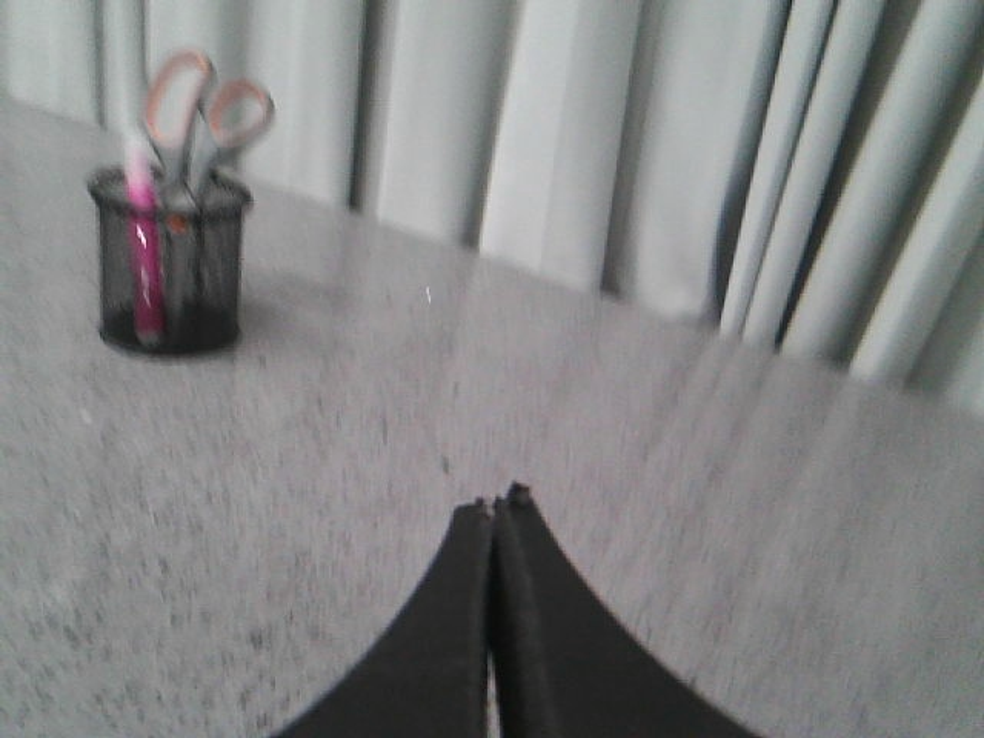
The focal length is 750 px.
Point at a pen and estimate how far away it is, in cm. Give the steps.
Position in the image: (145, 249)
Endpoints: (138, 134), (150, 346)
Size in the image = sqrt((150 - 138)^2 + (346 - 134)^2) = 212 px
True size: about 13.0 cm
Distance = focal length * true size / size in the image = 750 * 13.0 / 212 = 46.0 cm
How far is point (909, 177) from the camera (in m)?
0.627
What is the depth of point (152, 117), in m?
0.481
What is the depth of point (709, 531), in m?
0.406
